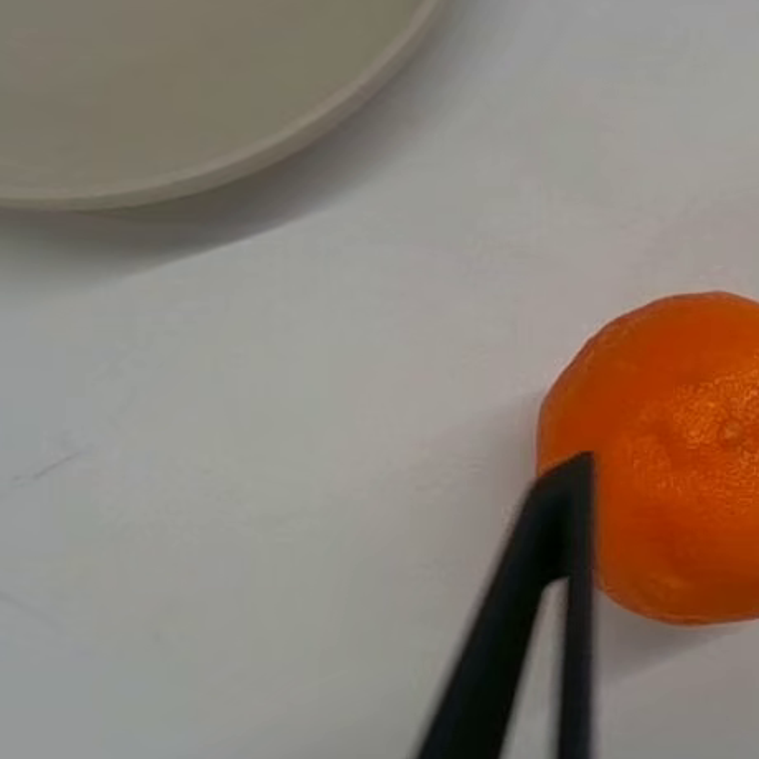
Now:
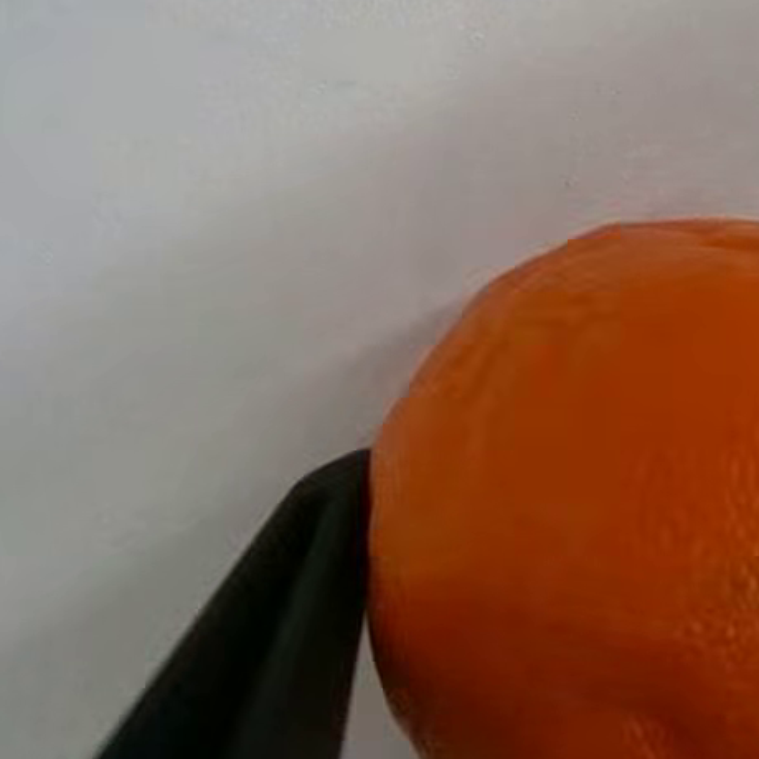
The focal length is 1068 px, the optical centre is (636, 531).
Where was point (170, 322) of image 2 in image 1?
[463, 369]
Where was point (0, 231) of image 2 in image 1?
[394, 319]
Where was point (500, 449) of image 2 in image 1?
[639, 350]
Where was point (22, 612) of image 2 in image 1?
[357, 512]
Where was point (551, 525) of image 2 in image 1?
[659, 366]
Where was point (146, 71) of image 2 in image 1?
[474, 256]
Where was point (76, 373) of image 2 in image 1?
[413, 389]
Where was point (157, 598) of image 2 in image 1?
[427, 513]
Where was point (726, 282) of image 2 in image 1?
[732, 302]
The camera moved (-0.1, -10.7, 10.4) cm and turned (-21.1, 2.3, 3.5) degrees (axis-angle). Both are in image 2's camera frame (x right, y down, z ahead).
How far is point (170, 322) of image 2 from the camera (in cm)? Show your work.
In image 1: (463, 369)
Lens distortion: small
Without the rotation = (463, 369) rotated by (21.1, -2.3, -3.5) degrees = (367, -67)
Disparity in y = -67 − 322 = -389 px
Pixels from centre = -67 − 531 = -598 px
Depth = (focal length × move down − pixels from centre × move ahead) ÷ disparity = (1068 × (-10.7) − (-598) × 10.4) ÷ (-389) = (-11427.6 − (-6219.2)) ÷ (-389) = -5208.4 ÷ (-389) = 13.4 cm
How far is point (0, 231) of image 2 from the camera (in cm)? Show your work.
In image 1: (394, 319)
Lens distortion: small
Without the rotation = (394, 319) rotated by (21.1, -2.3, -3.5) degrees = (278, -129)
Disparity in y = -129 − 231 = -360 px
Pixels from centre = -129 − 531 = -660 px
Depth = (focal length × move down − pixels from centre × move ahead) ÷ disparity = (1068 × (-10.7) − (-660) × 10.4) ÷ (-360) = (-11427.6 − (-6864)) ÷ (-360) = -4563.6 ÷ (-360) = 12.7 cm
